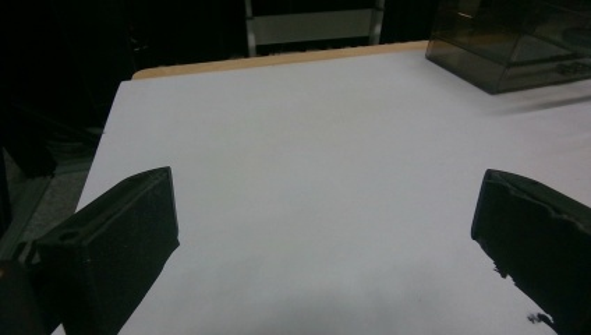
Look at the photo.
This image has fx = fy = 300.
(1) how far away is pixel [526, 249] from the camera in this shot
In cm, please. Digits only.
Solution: 7.2
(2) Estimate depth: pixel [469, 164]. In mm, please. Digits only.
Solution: 256
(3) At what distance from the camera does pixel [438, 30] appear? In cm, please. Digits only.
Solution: 40.7
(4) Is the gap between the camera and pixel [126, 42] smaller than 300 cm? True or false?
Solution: True
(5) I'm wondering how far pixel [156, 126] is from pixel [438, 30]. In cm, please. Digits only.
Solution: 37.9
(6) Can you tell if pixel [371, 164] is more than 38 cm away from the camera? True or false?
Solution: False
